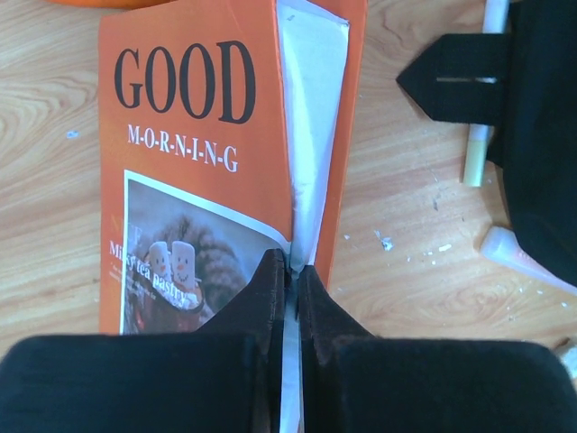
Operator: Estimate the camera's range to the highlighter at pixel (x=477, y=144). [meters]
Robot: 0.25 meters.
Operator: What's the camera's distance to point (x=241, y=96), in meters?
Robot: 0.14 meters.
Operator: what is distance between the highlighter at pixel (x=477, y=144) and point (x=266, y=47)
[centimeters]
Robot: 18 centimeters.
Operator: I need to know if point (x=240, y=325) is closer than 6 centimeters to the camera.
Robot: No.
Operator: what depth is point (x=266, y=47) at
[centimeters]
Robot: 12 centimeters.
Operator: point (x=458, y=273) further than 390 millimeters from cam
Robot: No.
